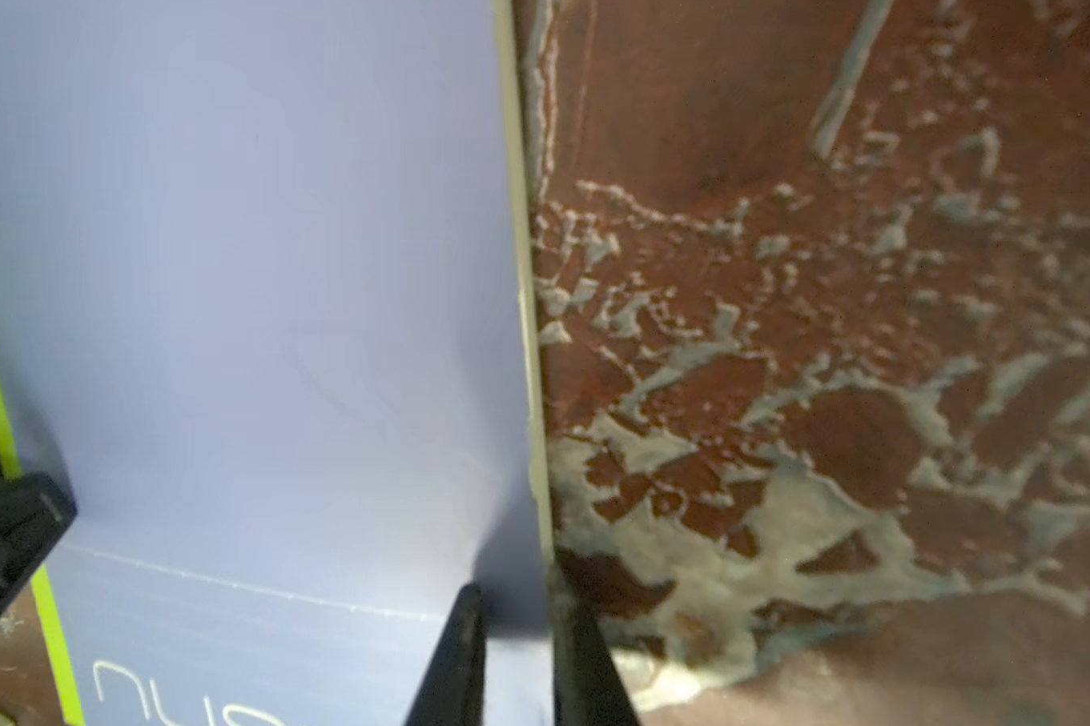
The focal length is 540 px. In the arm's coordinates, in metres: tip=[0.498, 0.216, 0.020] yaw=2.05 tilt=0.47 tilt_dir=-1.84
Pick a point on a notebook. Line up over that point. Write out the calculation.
Notebook: at (205, 38)
Where the gripper would land: (521, 607)
Offset right in the image ~ -0.054 m
Offset up in the image ~ 0.091 m
Image right, in the arm's axes = (cos(yaw), sin(yaw)) = (cos(2.05), sin(2.05)) = (-0.461, 0.887)
Image up, in the arm's axes = (-sin(yaw), cos(yaw)) = (-0.887, -0.461)
Move = offset right * image right + offset up * image up = -0.054 * (-0.461, 0.887) + 0.091 * (-0.887, -0.461) = (-0.056, -0.090) m
New position = tip + move = (0.498, 0.216) + (-0.056, -0.090) = (0.442, 0.126) m
Distance to move = sqrt((-0.056)**2 + (-0.090)**2) = 0.106 m
Lined up before moving (within 0.02 m)? 0.106 >= 0.02, so no
